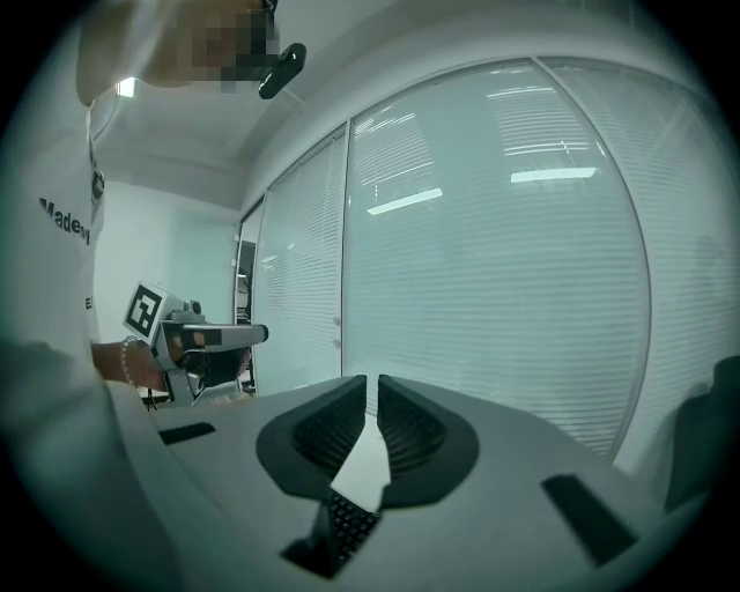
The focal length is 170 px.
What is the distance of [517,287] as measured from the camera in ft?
1.31

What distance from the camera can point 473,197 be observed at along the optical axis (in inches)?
18.13

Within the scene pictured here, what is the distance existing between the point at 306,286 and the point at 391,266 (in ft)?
1.64

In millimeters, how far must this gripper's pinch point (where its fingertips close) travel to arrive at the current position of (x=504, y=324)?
497

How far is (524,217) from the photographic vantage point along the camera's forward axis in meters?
0.38

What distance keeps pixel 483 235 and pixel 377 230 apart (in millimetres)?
383

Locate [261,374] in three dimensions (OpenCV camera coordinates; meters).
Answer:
(-0.897, 0.673, 1.230)

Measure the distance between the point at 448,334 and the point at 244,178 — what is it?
9.548 feet

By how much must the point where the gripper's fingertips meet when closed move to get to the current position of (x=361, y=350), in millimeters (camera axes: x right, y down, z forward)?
(-31, 185, 582)

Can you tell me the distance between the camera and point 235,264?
6.028 ft

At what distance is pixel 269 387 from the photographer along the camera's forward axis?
114.1 centimetres

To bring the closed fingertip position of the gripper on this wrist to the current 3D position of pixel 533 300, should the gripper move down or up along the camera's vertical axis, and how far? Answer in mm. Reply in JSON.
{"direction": "up", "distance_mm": 32}

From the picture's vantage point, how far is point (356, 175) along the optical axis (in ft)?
2.46

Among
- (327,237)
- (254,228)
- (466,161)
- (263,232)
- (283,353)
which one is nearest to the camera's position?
(466,161)

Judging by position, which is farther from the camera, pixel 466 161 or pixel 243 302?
pixel 243 302

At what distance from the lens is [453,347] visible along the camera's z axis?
0.50 m

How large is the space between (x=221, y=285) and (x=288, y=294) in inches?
59.20

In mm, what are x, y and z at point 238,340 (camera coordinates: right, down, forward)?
(-153, 56, 171)

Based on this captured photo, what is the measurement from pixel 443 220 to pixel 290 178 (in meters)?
1.26

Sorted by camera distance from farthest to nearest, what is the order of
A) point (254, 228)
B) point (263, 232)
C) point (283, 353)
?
1. point (254, 228)
2. point (263, 232)
3. point (283, 353)

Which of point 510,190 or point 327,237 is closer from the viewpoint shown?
point 510,190

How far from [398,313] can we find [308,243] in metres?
0.65

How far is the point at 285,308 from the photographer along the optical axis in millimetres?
1024

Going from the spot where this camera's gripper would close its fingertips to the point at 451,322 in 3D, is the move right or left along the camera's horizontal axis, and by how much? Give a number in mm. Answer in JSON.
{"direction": "right", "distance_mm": 257}

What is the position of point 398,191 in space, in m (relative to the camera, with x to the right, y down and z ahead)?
(0.106, -0.392, 0.618)

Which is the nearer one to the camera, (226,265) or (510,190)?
(510,190)

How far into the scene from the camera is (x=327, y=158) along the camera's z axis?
90.7cm
